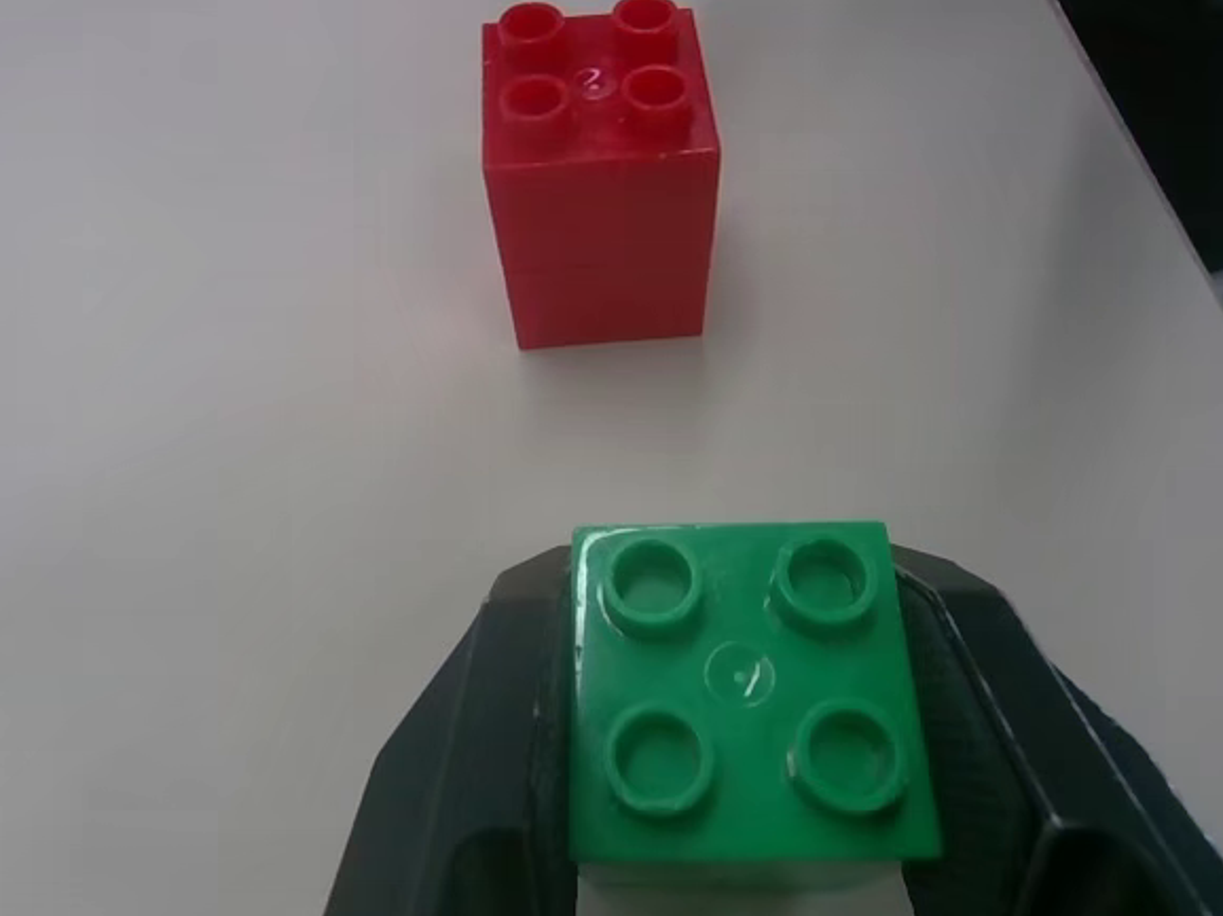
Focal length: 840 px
How wide must the gripper open to fit around the green cube? A rough figure will do.
0.03 meters
